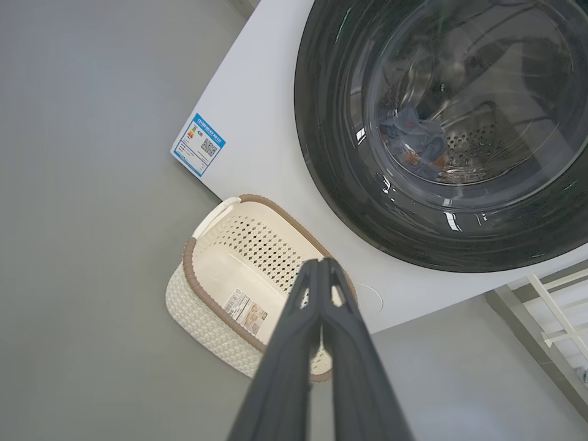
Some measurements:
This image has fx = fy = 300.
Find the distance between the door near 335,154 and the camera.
17.2 inches
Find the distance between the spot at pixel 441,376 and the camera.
32.4 inches
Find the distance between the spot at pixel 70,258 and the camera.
16.8 inches
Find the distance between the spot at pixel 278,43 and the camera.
16.0 inches
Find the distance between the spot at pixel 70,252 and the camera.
16.9 inches
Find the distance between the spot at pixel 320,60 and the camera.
14.7 inches
